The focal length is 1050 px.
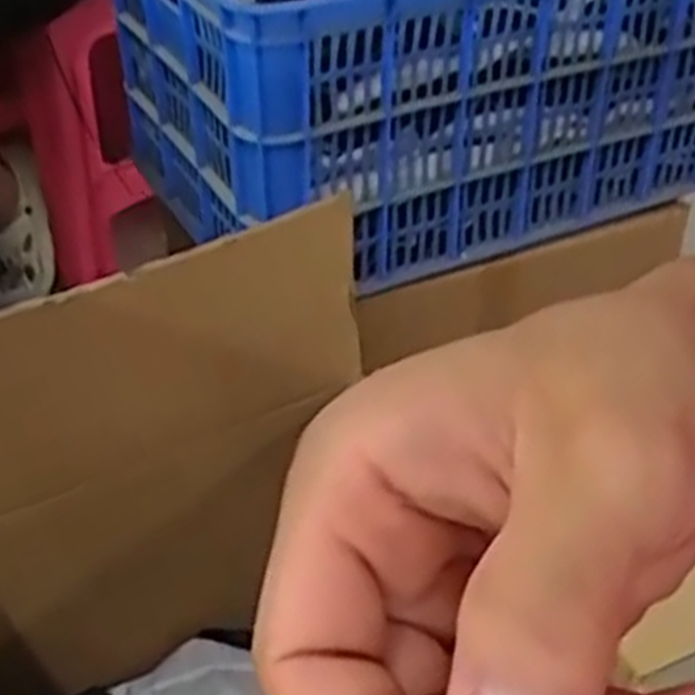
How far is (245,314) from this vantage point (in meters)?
0.798

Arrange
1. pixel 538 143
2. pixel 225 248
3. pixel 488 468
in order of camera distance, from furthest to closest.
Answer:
pixel 538 143 > pixel 225 248 > pixel 488 468

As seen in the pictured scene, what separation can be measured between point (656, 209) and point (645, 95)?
12.9 centimetres

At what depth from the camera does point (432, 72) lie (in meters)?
0.884

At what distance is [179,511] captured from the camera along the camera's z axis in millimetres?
865

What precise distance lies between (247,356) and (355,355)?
0.101m

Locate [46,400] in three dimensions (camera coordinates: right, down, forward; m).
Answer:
(-0.213, 0.037, 0.747)

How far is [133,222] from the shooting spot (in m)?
1.495

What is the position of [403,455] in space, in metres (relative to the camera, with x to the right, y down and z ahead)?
(0.010, 0.019, 0.184)

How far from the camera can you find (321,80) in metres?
0.831

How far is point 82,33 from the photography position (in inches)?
53.35

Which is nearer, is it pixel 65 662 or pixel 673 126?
pixel 65 662

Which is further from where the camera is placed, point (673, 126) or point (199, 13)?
point (673, 126)

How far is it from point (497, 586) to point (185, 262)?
593mm

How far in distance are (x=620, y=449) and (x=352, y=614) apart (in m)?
0.053

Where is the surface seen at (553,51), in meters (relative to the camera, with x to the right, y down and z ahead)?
(0.185, -0.265, 0.933)

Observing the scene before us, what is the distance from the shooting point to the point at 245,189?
2.903ft

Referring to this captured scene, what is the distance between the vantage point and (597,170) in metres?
1.034

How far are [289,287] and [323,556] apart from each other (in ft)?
2.084

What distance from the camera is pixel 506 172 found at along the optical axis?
0.986 m

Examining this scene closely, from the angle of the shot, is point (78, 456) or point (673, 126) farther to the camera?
point (673, 126)

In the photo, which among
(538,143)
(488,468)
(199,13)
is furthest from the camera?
(538,143)

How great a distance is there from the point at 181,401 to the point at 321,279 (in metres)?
0.143
